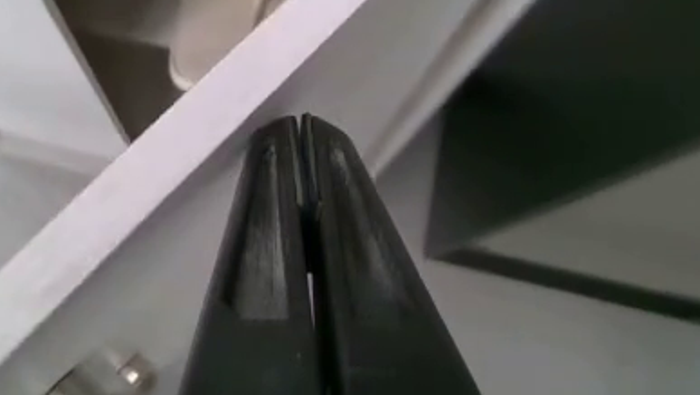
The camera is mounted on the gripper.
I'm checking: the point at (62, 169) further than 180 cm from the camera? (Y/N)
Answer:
N
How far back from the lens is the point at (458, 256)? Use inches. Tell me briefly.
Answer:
The camera is separated from the point at (458, 256) by 39.7 in.
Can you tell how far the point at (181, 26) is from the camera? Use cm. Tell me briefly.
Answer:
The camera sees the point at (181, 26) at a depth of 54.7 cm.
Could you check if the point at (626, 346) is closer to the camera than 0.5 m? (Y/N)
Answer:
N
